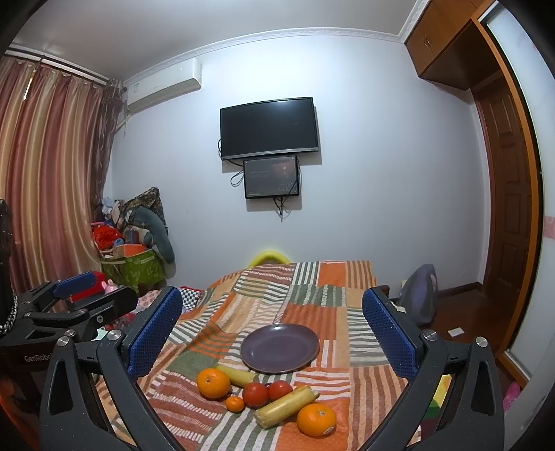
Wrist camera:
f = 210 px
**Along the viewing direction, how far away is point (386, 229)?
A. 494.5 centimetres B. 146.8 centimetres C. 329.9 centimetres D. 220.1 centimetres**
B

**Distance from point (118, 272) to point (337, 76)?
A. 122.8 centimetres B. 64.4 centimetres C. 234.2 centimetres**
C

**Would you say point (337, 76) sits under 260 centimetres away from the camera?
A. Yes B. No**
A

